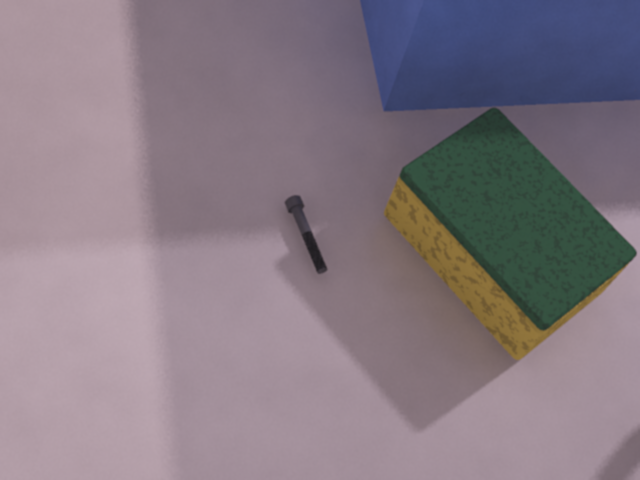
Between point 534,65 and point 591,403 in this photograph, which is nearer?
point 591,403

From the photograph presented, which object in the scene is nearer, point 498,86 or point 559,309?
point 559,309

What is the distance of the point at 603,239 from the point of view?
452 mm

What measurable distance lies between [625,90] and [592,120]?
0.02 meters

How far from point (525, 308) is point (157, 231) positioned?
15.7cm

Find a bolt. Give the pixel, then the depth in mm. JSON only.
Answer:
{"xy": [305, 231], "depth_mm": 470}

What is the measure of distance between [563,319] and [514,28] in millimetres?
126

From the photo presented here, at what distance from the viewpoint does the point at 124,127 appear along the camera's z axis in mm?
488

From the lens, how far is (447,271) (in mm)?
467

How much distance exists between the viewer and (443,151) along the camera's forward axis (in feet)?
1.51

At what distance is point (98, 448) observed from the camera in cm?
42.0

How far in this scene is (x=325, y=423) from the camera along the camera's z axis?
439 millimetres

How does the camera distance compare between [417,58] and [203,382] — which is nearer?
[203,382]

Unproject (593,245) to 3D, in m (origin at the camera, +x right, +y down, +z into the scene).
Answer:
(0.112, 0.002, 0.450)

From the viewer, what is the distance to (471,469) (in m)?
0.44

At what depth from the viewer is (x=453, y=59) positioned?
483mm

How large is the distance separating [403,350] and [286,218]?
0.08 meters

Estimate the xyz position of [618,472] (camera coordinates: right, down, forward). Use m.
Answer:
(0.122, 0.095, 0.448)
